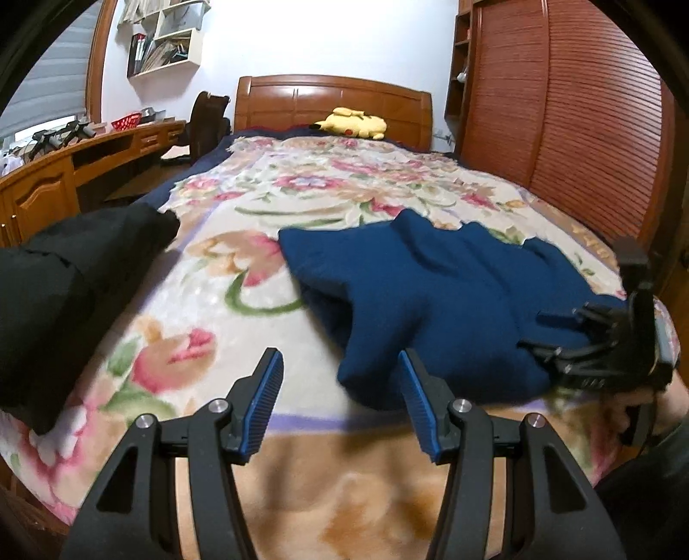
1. Need the closer of the spot at pixel (507, 377) and the spot at pixel (416, 132) to the camera.
The spot at pixel (507, 377) sits closer.
2. Need the closer of the spot at pixel (366, 367) and the spot at pixel (447, 441) to the camera.
The spot at pixel (447, 441) sits closer.
3. Need the closer of the spot at pixel (429, 160) and the spot at pixel (169, 381) to the camera.
The spot at pixel (169, 381) sits closer.
4. What's the range from the camera to the spot at pixel (346, 205)? Measure in cm. A rough figure will do.
It's about 55 centimeters away.
5. Can you estimate how far the spot at pixel (169, 381) is from the spot at pixel (346, 205)? Measure in cm. A rough figure will do.
Roughly 48 centimeters.
